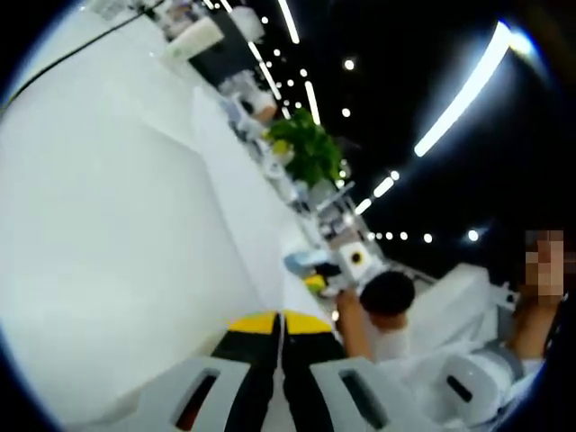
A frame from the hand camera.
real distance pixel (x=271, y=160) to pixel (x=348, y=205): 231.9 in
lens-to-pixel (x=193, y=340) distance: 3.0 in
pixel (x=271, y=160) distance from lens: 22.9 in
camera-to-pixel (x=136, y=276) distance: 2.6 in
